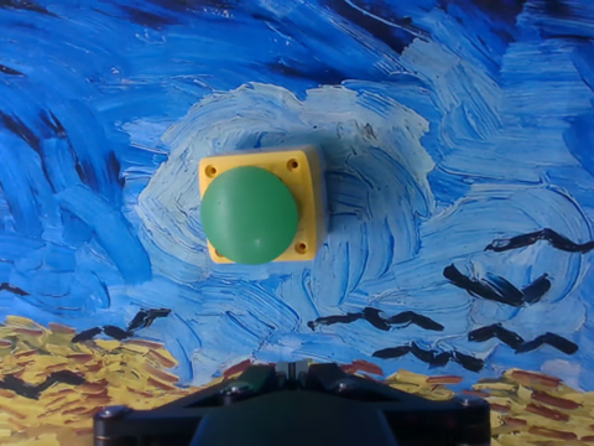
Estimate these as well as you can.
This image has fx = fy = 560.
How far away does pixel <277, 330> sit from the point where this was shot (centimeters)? Approximately 42.4 centimeters.
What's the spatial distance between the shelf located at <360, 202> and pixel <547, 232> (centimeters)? This image doesn't seem to have a shelf in it.
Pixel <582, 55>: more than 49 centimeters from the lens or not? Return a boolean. False
